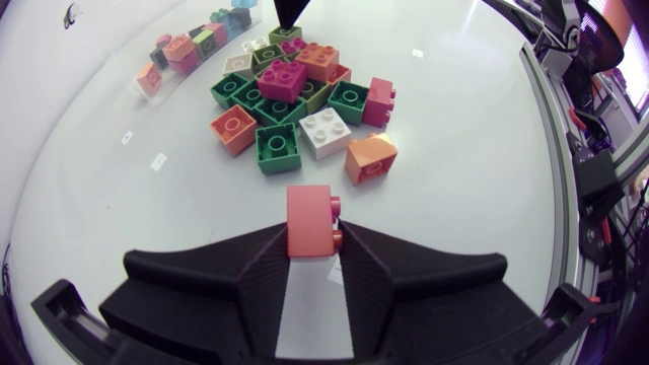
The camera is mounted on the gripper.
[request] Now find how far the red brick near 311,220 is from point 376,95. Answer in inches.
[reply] ~5.2 in
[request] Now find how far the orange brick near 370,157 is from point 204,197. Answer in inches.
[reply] ~5.3 in
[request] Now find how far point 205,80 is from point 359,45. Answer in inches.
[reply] ~8.1 in
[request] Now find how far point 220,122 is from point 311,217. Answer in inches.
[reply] ~5.4 in
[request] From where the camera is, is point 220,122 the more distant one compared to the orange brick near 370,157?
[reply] yes
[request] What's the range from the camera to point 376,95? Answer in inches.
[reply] ~7.1 in
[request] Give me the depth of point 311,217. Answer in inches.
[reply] ~3.7 in
